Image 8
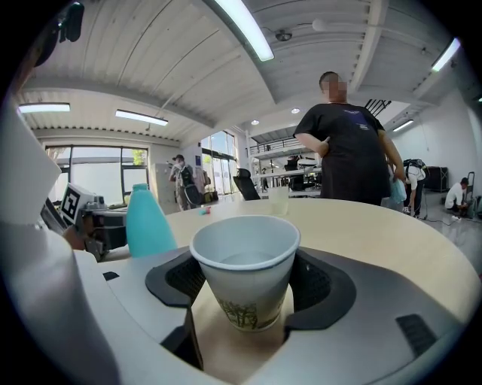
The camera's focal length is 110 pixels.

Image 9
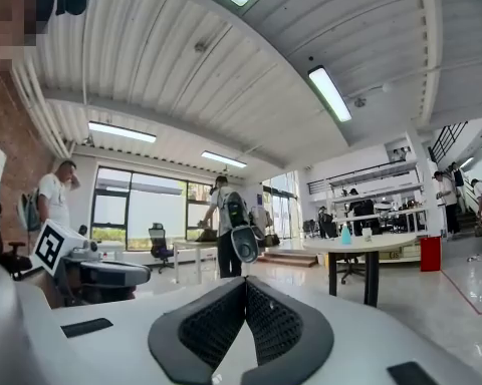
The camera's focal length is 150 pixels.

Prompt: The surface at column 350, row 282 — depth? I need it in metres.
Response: 1.76m

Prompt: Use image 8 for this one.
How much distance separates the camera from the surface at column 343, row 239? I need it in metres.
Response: 0.16m

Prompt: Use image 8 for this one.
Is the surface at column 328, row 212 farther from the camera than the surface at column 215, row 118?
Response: no

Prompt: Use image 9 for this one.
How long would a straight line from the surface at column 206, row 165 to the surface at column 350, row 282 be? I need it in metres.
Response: 4.59m

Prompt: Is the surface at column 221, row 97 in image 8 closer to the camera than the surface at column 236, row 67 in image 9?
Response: no

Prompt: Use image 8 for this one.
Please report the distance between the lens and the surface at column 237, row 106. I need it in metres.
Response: 2.52m

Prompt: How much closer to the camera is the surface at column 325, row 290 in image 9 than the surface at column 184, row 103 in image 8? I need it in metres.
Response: 0.38m

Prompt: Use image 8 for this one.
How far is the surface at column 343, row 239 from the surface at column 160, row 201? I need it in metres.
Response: 4.06m

